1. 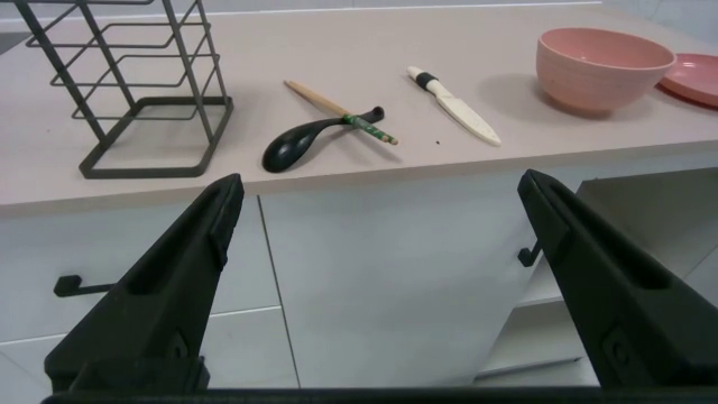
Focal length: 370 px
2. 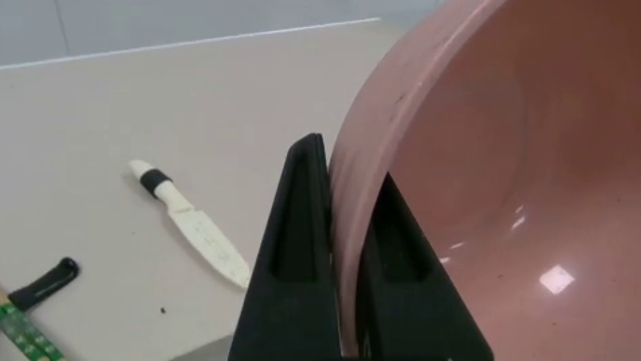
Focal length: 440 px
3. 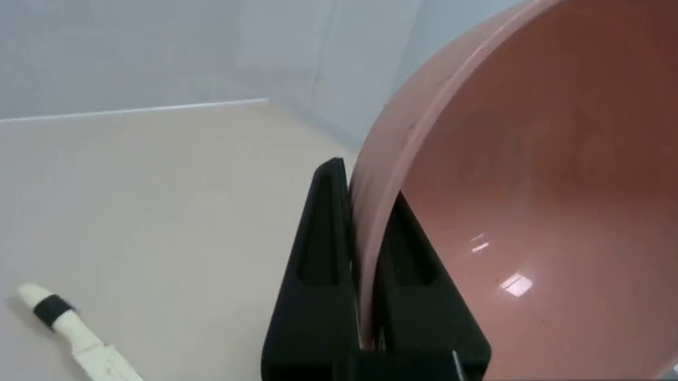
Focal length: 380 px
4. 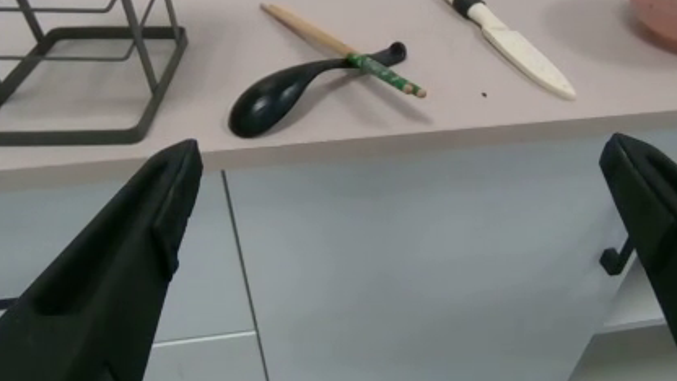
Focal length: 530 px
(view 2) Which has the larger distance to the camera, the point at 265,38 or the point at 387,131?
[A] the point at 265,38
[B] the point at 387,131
[A] the point at 265,38
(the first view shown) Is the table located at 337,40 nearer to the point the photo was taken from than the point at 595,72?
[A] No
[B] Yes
[A] No
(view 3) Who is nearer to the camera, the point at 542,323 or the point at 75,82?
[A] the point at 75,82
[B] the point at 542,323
[B] the point at 542,323
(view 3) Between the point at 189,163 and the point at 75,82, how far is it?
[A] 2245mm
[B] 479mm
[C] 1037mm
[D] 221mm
[D] 221mm
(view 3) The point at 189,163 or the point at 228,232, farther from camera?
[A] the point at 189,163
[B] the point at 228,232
[A] the point at 189,163
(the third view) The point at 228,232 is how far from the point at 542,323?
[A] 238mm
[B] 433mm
[B] 433mm
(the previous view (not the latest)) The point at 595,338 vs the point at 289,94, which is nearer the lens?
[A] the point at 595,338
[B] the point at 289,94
[A] the point at 595,338
